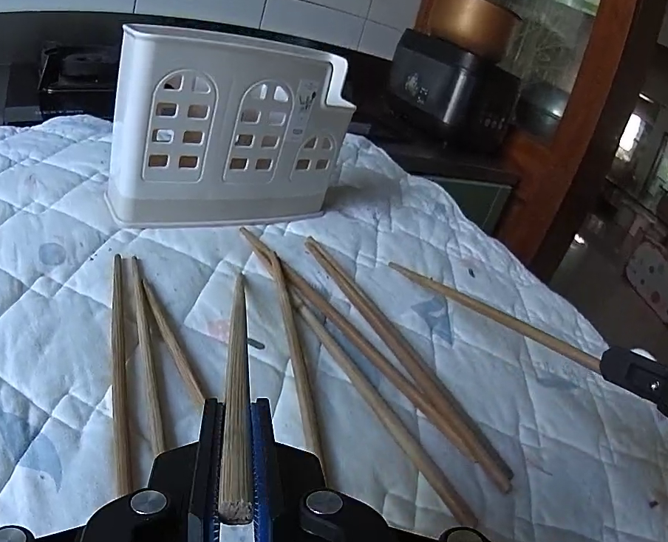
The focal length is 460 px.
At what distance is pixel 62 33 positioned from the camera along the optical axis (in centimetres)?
75.5

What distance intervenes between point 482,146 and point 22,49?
1074 mm

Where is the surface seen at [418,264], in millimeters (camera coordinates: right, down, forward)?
(77, -6, 408)

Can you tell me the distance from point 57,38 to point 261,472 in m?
1.03

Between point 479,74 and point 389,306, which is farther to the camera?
point 479,74

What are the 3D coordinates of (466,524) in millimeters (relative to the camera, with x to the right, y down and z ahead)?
(72, 123, 197)

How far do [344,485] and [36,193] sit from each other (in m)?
0.31

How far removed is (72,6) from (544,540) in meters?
1.13

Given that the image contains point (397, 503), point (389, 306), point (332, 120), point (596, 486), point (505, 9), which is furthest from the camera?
point (505, 9)

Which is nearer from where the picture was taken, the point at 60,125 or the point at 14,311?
the point at 14,311

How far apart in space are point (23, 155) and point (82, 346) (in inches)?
10.62

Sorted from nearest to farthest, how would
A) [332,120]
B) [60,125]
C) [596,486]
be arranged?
[596,486] < [332,120] < [60,125]

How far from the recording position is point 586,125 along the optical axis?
38.05 inches

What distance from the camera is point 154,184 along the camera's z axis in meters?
0.30

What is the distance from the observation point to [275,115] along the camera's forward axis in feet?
1.06

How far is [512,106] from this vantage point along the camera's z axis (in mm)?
1019

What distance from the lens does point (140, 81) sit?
25.6 cm

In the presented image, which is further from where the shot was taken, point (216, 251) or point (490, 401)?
point (216, 251)

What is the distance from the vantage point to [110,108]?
58.7 cm

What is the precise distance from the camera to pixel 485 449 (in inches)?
9.38

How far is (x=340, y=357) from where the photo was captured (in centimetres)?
26.5

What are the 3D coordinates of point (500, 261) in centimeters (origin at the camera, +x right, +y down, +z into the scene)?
(18.7, -1.3, 48.4)
